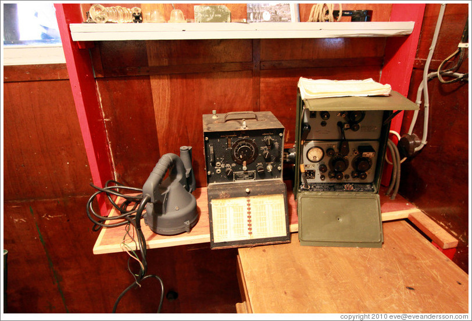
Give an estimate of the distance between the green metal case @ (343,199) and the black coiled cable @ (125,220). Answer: 74.7cm
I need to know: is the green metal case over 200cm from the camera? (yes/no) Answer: no
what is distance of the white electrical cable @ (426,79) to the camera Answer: 105.5cm
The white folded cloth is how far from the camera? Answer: 97.7cm
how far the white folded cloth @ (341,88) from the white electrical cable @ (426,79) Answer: 31.9cm
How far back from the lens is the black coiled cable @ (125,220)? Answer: 110.3cm
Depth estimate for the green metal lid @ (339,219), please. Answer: 105.1cm
